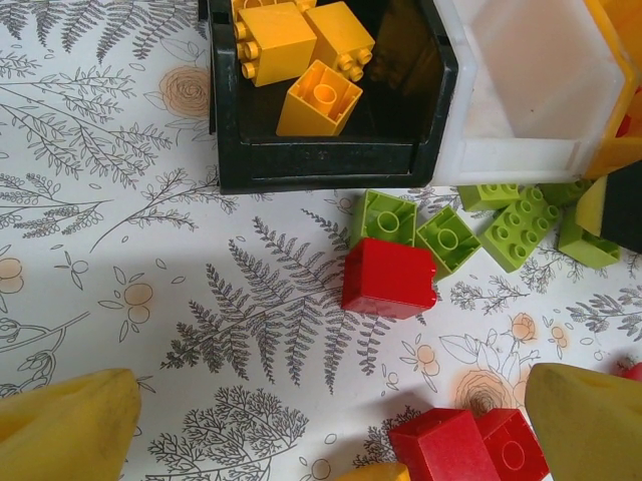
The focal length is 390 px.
**sideways + vertical offset from gripper axis to the black plastic bin @ [386, 147]
Answer in a sentence.**
Translate 3.1 centimetres to the right and 2.5 centimetres up.

**How would you describe where the orange-yellow lego @ [275, 39] is, relative to the fingers, on all three gripper axes? Answer in a sentence.**
Shift 3.1 centimetres to the left, 7.9 centimetres up and 18.8 centimetres forward.

**Is my end effector aligned on the red lego @ [386, 275] inside 3 centimetres?**
no

**gripper to the green brick @ [451, 243]: go left or go right? Tell me briefly.**
Confirmed: right.

**Along the gripper's forward direction, how far do the fingertips have left to the black plastic bin @ [386, 147]? Tell me briefly.**
Approximately 14.2 centimetres.

